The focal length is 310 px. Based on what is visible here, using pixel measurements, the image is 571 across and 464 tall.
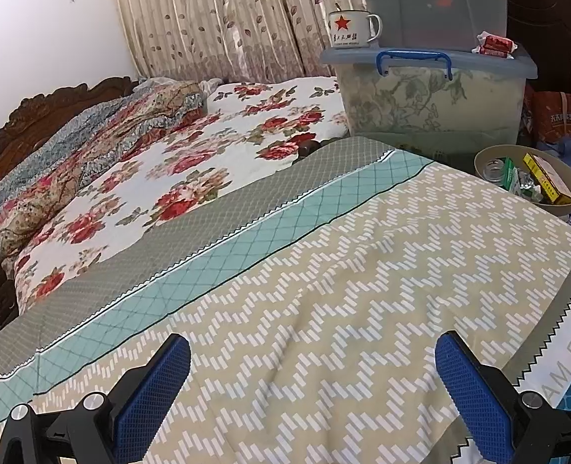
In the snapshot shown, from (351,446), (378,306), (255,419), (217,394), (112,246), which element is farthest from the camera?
(112,246)

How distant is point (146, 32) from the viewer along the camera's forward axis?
1725 mm

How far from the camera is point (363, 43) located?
55.6 centimetres

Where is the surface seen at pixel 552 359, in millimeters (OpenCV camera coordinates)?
(223, 104, 168)

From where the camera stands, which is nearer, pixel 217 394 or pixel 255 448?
pixel 255 448

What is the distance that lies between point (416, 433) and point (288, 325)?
14.9 cm

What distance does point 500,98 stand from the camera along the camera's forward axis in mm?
439

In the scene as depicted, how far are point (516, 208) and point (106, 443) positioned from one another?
1.473 feet

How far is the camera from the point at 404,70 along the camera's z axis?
1.717ft

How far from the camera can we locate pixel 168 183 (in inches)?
34.14

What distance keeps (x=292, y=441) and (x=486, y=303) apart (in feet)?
0.68

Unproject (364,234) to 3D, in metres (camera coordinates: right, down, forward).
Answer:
(0.093, 0.002, 0.355)

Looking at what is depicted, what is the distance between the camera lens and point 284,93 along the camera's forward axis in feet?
4.15

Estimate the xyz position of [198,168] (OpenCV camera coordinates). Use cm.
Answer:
(-26.3, -19.2, 88.7)

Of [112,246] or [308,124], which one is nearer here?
[112,246]

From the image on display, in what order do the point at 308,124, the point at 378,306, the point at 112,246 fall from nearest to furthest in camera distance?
the point at 378,306 → the point at 112,246 → the point at 308,124

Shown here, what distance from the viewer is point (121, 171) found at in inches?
45.62

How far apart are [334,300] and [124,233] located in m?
0.60

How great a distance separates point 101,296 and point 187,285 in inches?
6.19

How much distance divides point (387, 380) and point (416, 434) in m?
0.05

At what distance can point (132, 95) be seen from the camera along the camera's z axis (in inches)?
74.44

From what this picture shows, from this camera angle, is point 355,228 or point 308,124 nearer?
point 355,228

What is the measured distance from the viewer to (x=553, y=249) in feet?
0.84
